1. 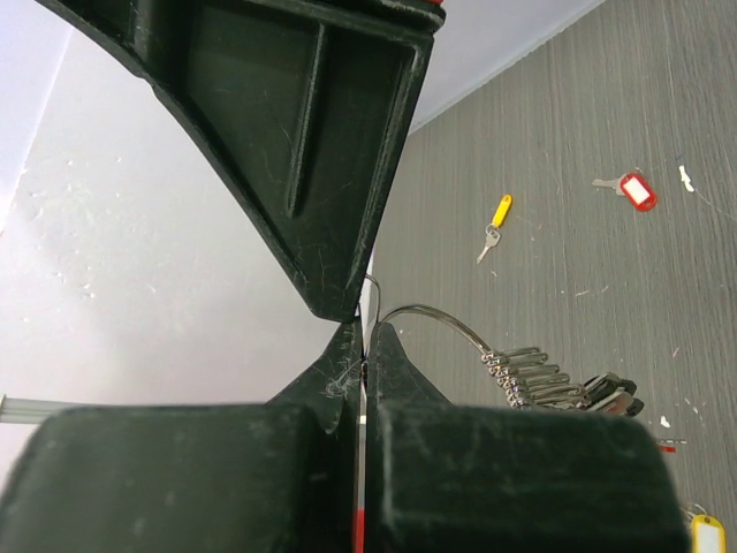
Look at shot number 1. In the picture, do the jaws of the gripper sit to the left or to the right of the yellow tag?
left
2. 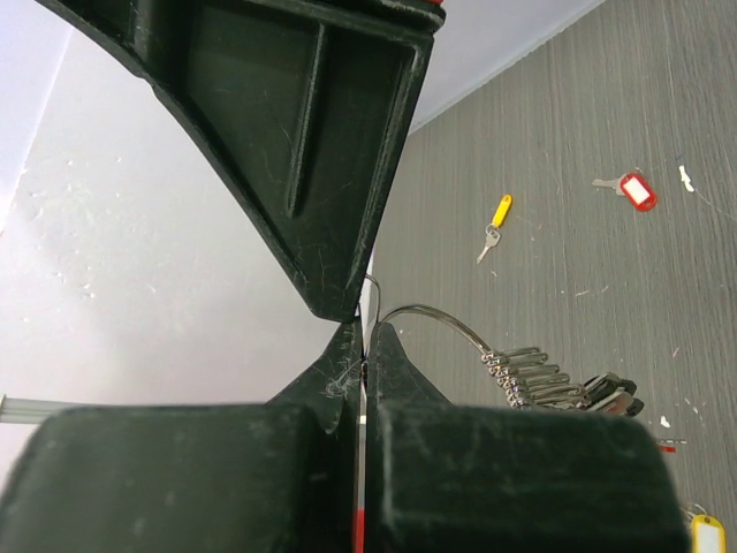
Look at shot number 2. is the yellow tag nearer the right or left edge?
right
